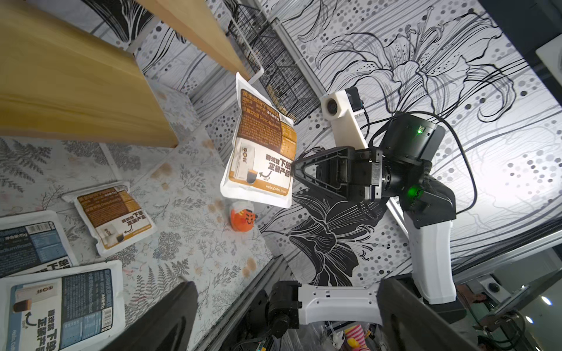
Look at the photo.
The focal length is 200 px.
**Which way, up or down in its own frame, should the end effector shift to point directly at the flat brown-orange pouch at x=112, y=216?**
down

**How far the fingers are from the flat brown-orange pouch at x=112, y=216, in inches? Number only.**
15.1

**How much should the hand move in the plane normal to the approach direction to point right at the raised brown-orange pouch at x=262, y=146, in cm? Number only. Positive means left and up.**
2.2, 2.3

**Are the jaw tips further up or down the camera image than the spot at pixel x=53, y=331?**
up

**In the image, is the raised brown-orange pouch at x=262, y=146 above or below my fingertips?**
above

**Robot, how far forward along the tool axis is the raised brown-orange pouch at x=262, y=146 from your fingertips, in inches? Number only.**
5.1

